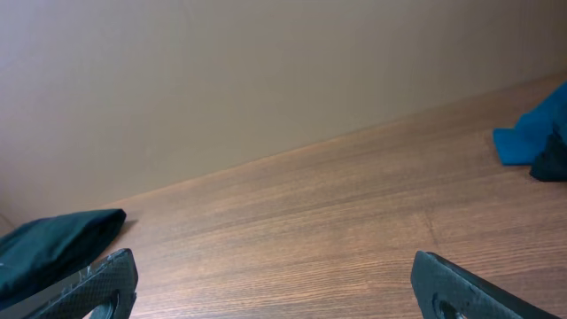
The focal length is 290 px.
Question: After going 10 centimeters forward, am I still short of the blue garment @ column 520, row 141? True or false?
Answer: true

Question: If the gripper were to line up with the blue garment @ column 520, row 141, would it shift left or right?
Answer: right

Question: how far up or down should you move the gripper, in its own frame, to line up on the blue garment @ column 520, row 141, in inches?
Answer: 2.5 inches down

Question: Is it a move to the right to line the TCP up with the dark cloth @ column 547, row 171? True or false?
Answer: true

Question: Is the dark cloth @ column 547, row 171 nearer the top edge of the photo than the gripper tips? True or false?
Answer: true

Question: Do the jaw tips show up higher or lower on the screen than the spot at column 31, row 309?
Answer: higher

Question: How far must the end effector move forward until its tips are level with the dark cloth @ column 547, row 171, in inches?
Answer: 8.1 inches

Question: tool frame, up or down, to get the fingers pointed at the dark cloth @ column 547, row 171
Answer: down

